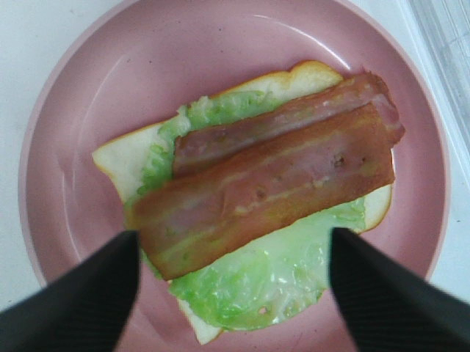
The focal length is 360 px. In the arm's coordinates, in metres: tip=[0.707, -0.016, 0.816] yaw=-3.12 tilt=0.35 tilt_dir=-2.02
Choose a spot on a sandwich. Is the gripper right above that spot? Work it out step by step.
Sandwich: at (236, 187)
Going straight down, the gripper lands at: (215, 222)
Error right in the picture ≈ 0.009 m
Error up in the picture ≈ 0.017 m
Picture right, in the arm's axes = (cos(yaw), sin(yaw)) = (cos(-3.12), sin(-3.12)) = (-1.000, -0.022)
Picture up, in the arm's axes = (-sin(yaw), cos(yaw)) = (0.022, -1.000)
Move = error right × picture right + error up × picture up = 0.009 × (-1.000, -0.022) + 0.017 × (0.022, -1.000) = (-0.009, -0.017) m
New position = tip + move = (0.707, -0.016) + (-0.009, -0.017) = (0.698, -0.033) m
Distance to move = √((-0.009)² + (-0.017)²) = 0.019 m
Lined up (within 0.02 m)? 0.019 < 0.02, so yes
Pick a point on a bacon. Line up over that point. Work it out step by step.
Bacon: at (319, 166)
Going straight down, the gripper lands at: (215, 222)
Error right in the picture ≈ 0.050 m
Error up in the picture ≈ 0.026 m
Picture right, in the arm's axes = (cos(yaw), sin(yaw)) = (cos(-3.12), sin(-3.12)) = (-1.000, -0.022)
Picture up, in the arm's axes = (-sin(yaw), cos(yaw)) = (0.022, -1.000)
Move = error right × picture right + error up × picture up = 0.050 × (-1.000, -0.022) + 0.026 × (0.022, -1.000) = (-0.049, -0.027) m
New position = tip + move = (0.707, -0.016) + (-0.049, -0.027) = (0.658, -0.043) m
Distance to move = √((-0.049)² + (-0.027)²) = 0.056 m
Lined up before the move (within 0.02 m)? 0.056 ≥ 0.02, so no
